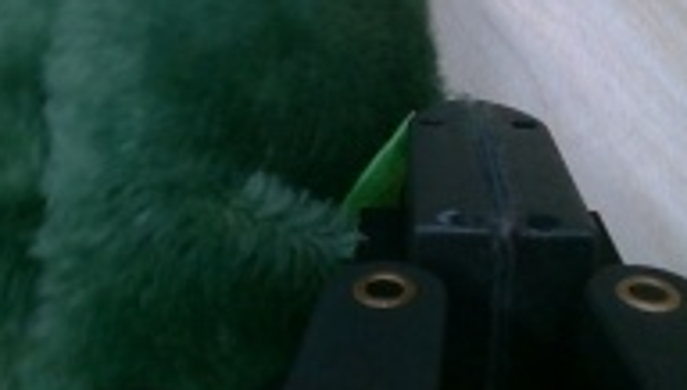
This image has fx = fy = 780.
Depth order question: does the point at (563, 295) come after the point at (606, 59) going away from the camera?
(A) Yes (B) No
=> B
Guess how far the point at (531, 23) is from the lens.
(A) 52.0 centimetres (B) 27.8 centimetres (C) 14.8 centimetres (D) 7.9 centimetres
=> C
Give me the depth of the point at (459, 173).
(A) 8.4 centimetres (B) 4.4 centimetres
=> A
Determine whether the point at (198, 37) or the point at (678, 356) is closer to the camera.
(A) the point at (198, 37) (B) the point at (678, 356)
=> B
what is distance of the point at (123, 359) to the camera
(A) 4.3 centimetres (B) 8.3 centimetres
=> B
